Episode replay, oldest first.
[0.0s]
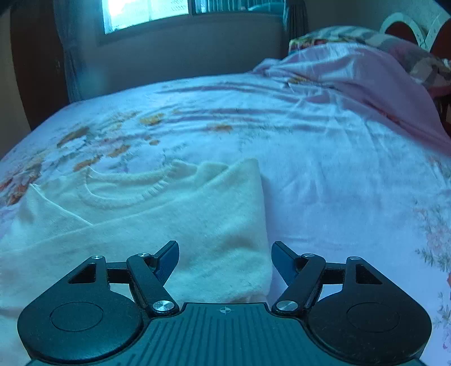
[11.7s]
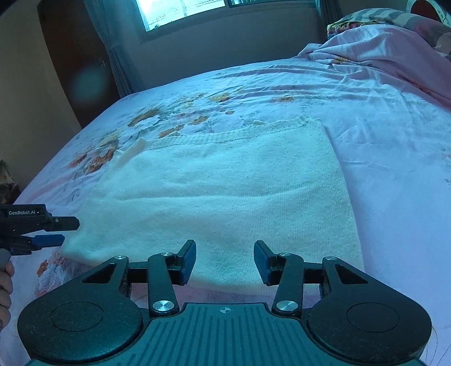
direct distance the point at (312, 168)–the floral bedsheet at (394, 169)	11.9 cm
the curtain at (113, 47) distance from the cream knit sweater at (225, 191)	202.6 cm
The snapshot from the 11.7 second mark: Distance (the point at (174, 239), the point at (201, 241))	3.3 cm
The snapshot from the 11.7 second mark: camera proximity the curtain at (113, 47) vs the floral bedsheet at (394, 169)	the floral bedsheet
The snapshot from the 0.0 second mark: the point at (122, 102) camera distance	70.3 cm
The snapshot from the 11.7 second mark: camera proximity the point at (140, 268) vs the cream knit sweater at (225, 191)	the point at (140, 268)
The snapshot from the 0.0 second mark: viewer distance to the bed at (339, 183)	24.6 cm
